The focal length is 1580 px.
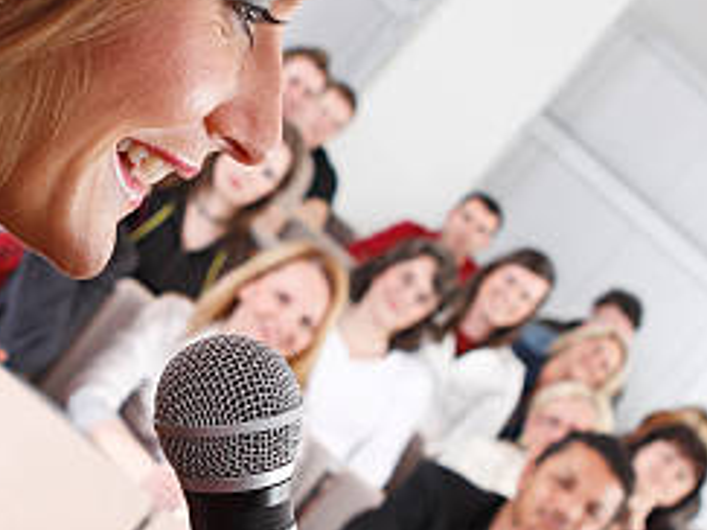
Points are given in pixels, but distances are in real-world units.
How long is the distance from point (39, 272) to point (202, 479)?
10.5ft

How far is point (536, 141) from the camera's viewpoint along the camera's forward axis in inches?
426

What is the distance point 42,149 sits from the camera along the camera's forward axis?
815 millimetres

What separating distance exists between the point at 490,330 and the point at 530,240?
172 inches

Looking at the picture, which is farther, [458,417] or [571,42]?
[571,42]

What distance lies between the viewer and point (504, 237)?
35.8ft

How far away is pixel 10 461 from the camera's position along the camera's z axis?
326 cm

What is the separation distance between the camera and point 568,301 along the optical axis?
10.9 m

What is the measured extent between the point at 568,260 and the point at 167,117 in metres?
10.1

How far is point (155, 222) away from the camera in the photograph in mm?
4687

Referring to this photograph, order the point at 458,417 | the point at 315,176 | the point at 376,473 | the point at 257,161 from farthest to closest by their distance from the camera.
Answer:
1. the point at 315,176
2. the point at 458,417
3. the point at 376,473
4. the point at 257,161

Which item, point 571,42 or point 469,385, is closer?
point 469,385

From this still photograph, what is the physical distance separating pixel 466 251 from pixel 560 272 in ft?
11.2

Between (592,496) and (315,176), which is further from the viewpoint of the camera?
(315,176)

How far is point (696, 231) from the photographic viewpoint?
10.7 meters

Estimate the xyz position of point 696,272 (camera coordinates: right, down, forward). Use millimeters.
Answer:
(2233, 48, 10658)

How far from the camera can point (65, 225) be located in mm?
854

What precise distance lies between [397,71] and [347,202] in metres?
0.87

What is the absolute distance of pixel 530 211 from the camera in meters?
10.9

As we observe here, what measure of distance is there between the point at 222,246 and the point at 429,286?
0.68m

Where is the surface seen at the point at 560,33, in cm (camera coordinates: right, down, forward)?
(128, -144, 1006)

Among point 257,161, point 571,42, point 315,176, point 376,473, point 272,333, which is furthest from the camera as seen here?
point 571,42

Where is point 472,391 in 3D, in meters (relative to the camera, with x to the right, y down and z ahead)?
(0.47, 0.50, 6.40)
